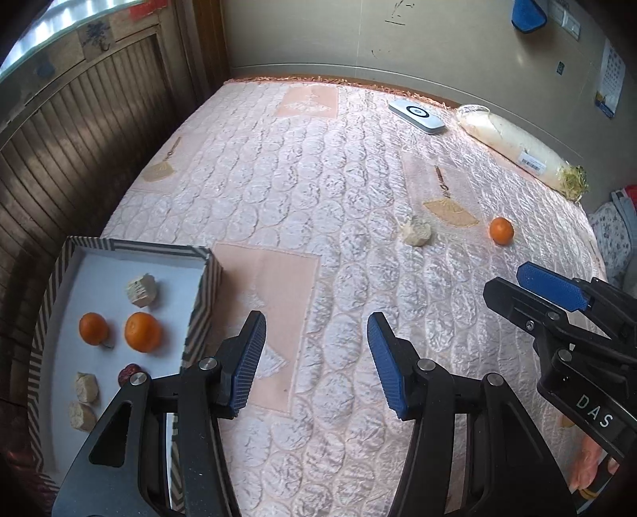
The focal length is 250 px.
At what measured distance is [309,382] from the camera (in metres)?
0.168

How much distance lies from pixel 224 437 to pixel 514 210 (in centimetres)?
43.3

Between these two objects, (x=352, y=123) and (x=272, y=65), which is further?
(x=272, y=65)

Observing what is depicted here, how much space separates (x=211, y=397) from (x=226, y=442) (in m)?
0.126

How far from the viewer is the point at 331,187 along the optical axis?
26.1 centimetres

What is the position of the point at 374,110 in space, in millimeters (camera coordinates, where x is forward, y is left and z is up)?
(362, -103, 261)

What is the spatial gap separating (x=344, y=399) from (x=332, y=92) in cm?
48.6

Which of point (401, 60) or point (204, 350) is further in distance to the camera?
point (401, 60)

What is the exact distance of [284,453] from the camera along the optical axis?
139 mm

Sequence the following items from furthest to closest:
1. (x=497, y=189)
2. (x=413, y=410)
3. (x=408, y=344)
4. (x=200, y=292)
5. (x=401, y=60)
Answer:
(x=401, y=60) → (x=497, y=189) → (x=200, y=292) → (x=408, y=344) → (x=413, y=410)

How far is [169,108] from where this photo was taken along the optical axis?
42.9 centimetres

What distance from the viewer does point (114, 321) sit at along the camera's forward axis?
0.178 m

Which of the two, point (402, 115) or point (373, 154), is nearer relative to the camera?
point (373, 154)

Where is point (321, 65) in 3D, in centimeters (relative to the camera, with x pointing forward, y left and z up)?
(53.1, -1.8, 55.0)

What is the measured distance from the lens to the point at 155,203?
252 millimetres

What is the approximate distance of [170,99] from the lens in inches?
16.54

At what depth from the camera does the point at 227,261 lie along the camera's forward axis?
0.215 meters

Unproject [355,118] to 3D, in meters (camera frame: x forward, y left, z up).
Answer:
(0.340, -0.065, 0.226)

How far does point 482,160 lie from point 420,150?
12.5 cm

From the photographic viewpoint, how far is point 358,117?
0.343 metres

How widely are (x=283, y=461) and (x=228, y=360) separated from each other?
0.413 feet

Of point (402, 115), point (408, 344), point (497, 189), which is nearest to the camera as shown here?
point (408, 344)

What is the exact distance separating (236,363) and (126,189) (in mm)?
495
